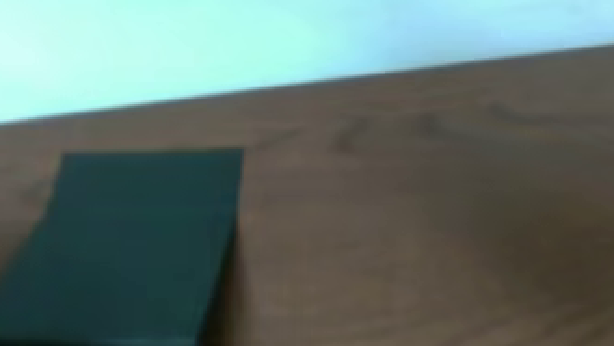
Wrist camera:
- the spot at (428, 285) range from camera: 21.4 in
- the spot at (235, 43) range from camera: 26.1 in
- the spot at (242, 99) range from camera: 27.3 in
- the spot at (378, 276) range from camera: 21.7 in
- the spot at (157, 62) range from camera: 26.6 in
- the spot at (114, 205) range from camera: 24.4 in
